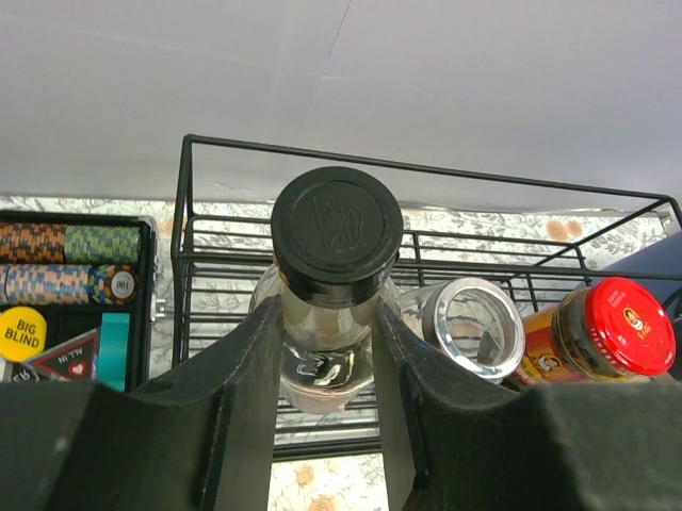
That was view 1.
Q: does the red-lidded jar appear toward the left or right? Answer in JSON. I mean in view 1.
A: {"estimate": "right"}
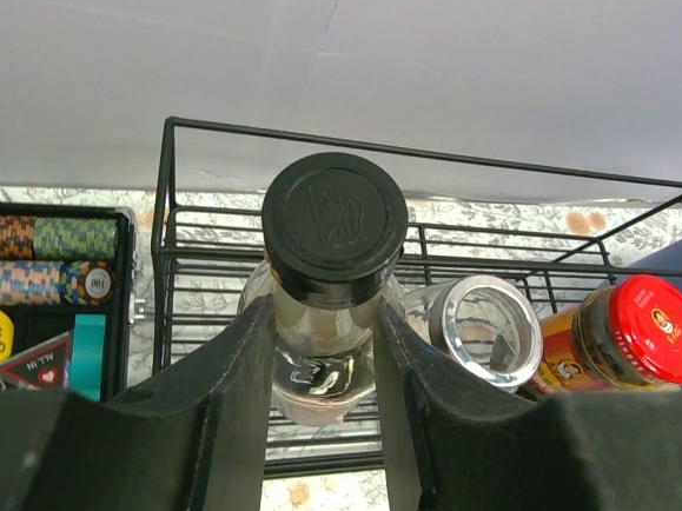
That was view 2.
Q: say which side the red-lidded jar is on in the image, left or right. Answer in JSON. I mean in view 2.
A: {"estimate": "right"}
